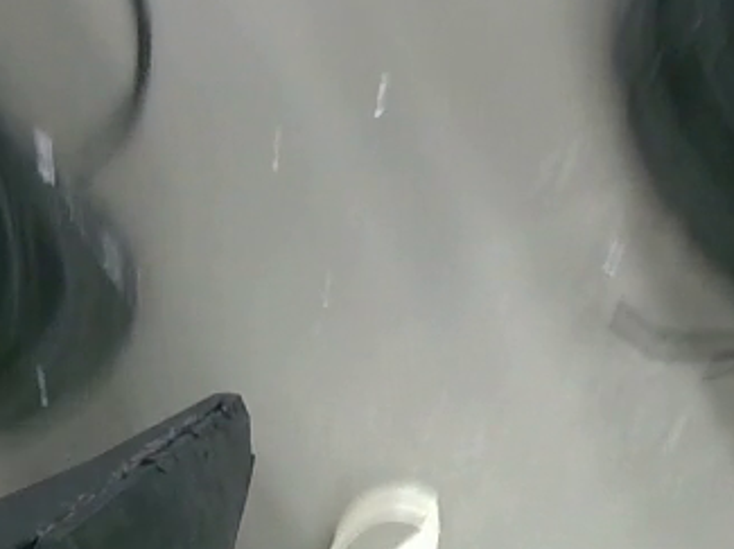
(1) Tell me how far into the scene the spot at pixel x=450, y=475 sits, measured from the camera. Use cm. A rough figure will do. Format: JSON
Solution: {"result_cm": 35}
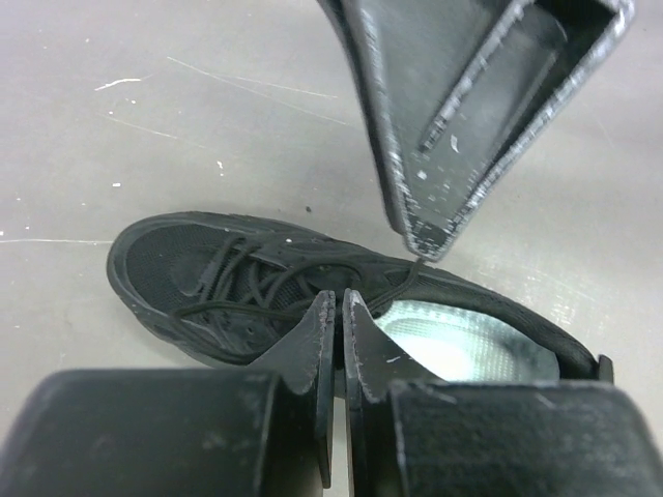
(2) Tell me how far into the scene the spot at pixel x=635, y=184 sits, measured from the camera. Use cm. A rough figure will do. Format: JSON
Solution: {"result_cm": 30}
